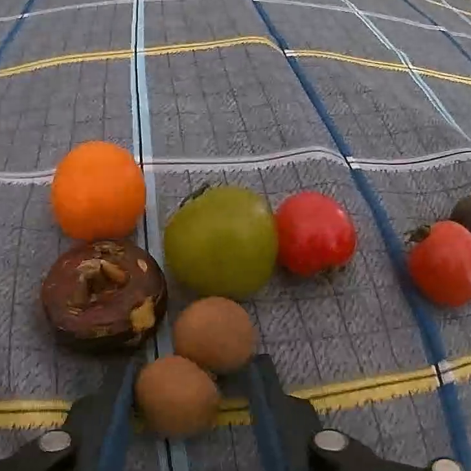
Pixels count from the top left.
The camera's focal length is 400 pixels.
To slide the green fruit at (x=221, y=242) until it touches the dark mangosteen, which way, right or left, must the green fruit at (x=221, y=242) be pushed as seen in the image?
=> left
Which direction, as seen by the camera, would carry the green fruit at (x=221, y=242) toward the dark mangosteen rather than away from it: right or left?
=> left
Suppose the picture is drawn on a screen starting at its top row. Which shows up first, the dark mangosteen or the small brown round fruit at (x=178, y=395)?
=> the dark mangosteen
